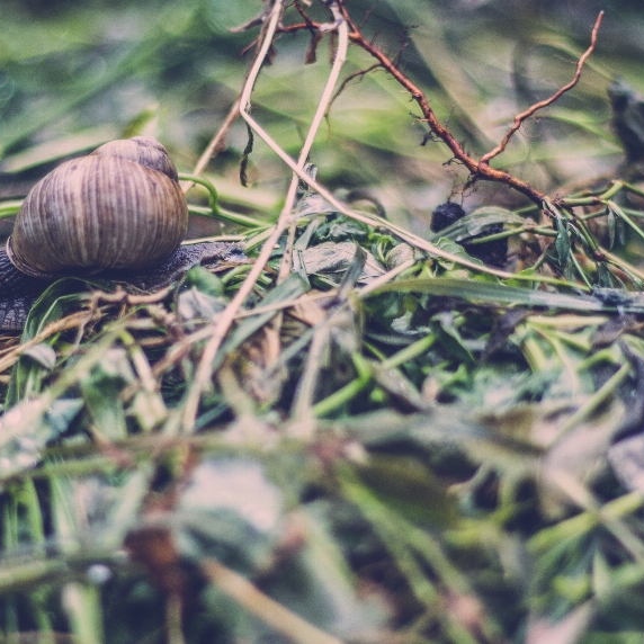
Input: What's the camera depth reading for the thin branch at column 548, row 100 (cm)? A rough figure will do. Number only.
Output: 17
